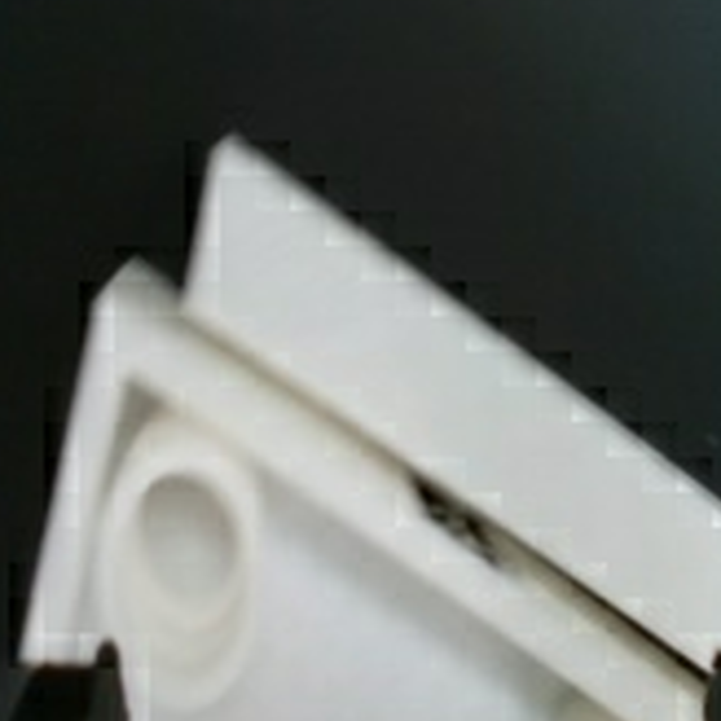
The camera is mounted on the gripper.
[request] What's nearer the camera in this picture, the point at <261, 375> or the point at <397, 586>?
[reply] the point at <261, 375>
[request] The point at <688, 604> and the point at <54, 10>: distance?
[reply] 15.9 centimeters
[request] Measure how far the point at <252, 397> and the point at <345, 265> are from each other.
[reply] 2.5 centimeters
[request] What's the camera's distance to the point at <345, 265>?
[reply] 14.1 centimeters
